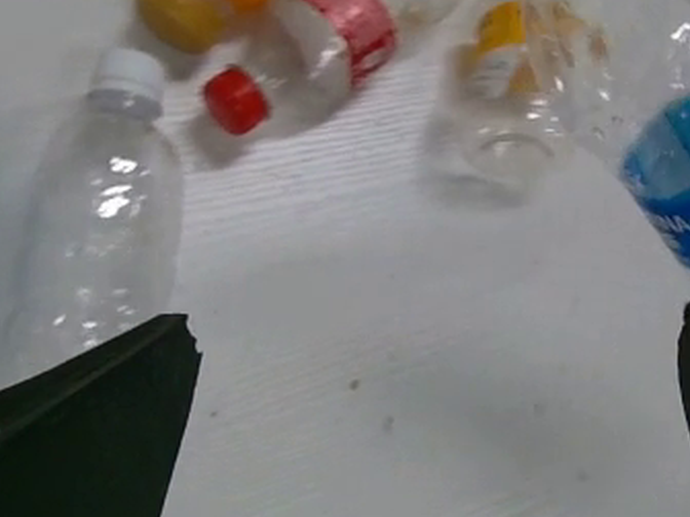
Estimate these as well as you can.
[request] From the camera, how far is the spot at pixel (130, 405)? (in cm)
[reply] ~13.0 cm
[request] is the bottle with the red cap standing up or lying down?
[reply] it's lying down on its side.
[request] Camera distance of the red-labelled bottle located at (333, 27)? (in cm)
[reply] ~38.7 cm
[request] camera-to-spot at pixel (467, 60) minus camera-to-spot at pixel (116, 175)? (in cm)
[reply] ~6.5 cm
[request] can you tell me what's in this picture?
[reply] several plastic bottles are scattered on a white surface, with dark gripper fingers showing at the left and right edges.
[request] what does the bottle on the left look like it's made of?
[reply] it looks like it's made of clear plastic.
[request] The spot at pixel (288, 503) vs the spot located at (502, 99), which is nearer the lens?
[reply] the spot at pixel (288, 503)
